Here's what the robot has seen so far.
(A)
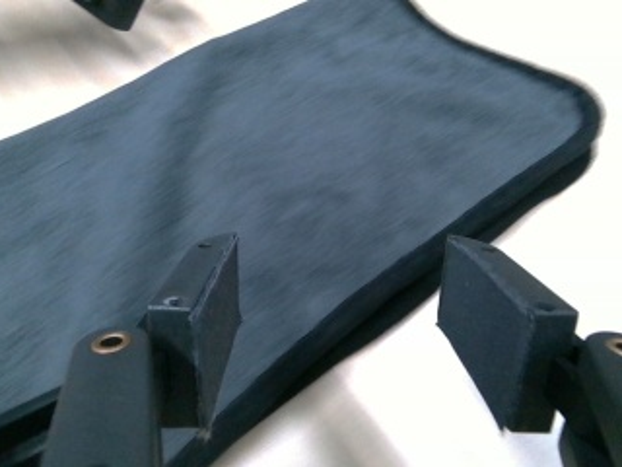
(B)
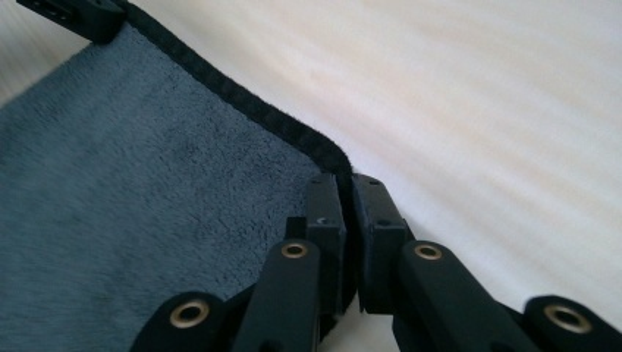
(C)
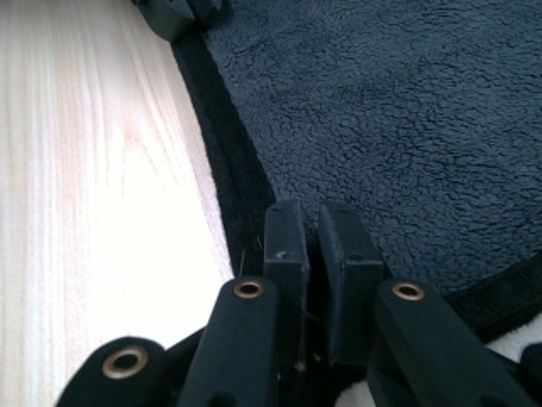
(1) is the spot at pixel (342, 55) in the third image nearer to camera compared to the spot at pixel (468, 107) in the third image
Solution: No.
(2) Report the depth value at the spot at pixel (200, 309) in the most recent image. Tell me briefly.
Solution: Approximately 12 centimetres.
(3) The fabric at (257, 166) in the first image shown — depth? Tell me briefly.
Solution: 19 centimetres or so.
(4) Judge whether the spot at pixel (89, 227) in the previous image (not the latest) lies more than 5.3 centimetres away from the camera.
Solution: Yes.
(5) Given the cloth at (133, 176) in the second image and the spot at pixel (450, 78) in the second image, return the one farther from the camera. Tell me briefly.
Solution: The spot at pixel (450, 78) in the second image.
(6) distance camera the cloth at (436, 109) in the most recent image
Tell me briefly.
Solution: About 13 centimetres from the camera.
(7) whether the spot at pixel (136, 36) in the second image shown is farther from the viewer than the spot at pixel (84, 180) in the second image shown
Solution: Yes.
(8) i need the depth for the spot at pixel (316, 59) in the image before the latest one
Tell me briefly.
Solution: 18 centimetres, roughly.
